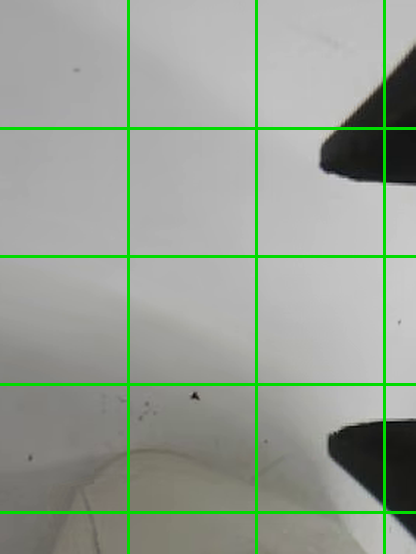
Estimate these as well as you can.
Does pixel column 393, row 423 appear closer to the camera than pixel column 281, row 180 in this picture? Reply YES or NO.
YES
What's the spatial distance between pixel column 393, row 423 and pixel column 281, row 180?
6.3 inches
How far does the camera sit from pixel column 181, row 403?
10.9 inches
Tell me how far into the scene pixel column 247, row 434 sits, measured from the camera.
11.3 inches
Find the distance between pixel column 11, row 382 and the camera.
10.3 inches
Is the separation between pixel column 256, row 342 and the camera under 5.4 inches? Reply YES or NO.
NO
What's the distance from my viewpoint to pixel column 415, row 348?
11.6 inches
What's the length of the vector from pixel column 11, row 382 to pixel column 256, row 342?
3.6 inches
